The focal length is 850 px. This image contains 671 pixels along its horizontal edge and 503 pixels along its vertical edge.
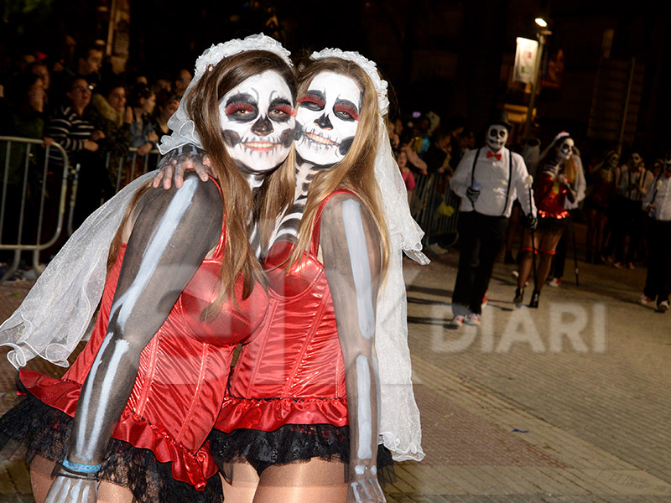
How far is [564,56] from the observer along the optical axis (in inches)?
1527

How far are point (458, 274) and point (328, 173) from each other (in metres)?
6.19

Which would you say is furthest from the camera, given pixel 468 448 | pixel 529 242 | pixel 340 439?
pixel 529 242

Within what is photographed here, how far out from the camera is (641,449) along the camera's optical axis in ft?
18.7

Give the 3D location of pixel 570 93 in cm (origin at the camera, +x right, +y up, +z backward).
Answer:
(1066, 716, -3831)

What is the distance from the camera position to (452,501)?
439 centimetres

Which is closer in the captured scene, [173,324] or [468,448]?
[173,324]

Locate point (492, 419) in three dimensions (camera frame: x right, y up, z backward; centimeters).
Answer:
(110, -118, -594)

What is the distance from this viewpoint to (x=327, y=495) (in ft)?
7.98

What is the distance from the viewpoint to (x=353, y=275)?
234 cm

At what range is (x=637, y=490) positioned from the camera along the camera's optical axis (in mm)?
4937

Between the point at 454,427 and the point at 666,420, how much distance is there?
1.92m

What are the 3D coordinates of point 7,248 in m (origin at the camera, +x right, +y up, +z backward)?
(-3.05, 0.03, -7.97)

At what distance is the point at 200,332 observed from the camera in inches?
90.5

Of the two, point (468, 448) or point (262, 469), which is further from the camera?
point (468, 448)

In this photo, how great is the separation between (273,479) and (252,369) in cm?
33

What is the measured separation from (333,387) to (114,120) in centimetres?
652

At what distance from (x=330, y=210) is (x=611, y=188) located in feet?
45.3

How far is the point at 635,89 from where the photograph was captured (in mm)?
30955

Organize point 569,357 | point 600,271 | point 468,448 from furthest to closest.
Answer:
1. point 600,271
2. point 569,357
3. point 468,448

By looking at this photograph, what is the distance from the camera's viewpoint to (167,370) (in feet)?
7.55

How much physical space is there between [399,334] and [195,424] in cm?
72

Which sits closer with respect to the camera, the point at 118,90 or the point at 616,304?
the point at 118,90
